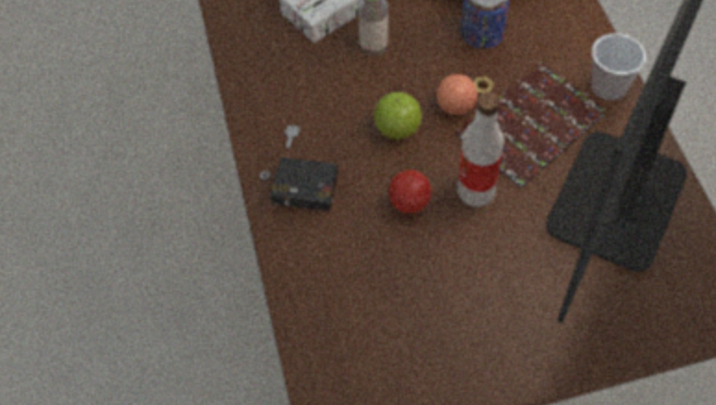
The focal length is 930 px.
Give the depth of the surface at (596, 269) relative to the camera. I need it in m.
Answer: 1.40
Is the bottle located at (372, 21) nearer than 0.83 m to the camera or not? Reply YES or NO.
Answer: NO.
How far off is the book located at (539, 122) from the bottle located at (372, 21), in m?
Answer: 0.32
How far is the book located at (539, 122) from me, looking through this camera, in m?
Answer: 1.53
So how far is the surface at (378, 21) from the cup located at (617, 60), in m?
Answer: 0.41
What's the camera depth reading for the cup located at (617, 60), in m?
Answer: 1.57
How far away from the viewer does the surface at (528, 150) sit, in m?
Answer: 1.50
